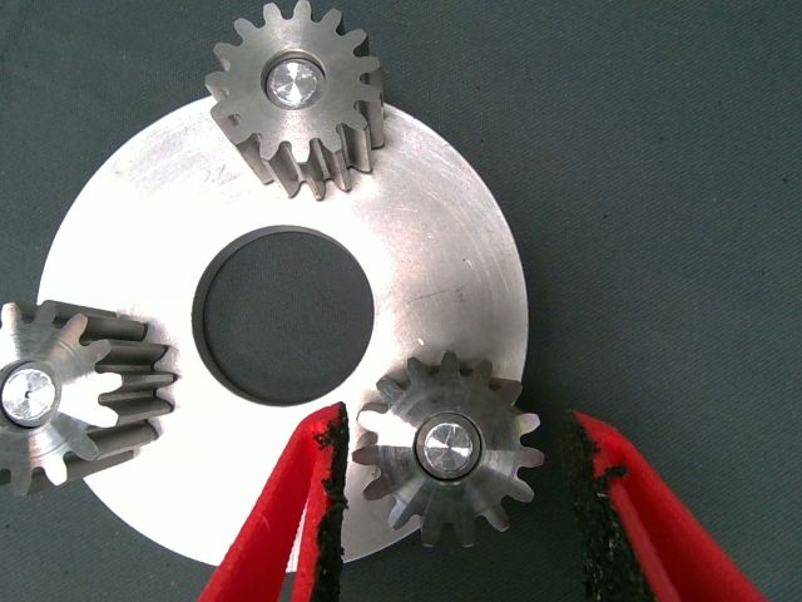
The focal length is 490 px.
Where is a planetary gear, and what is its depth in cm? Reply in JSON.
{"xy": [441, 439], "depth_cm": 10.5}
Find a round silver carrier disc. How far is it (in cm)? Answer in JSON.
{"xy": [177, 201], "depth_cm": 13.6}
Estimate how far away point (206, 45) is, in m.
0.15
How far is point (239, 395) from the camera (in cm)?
13.3
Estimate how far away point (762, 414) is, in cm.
14.4
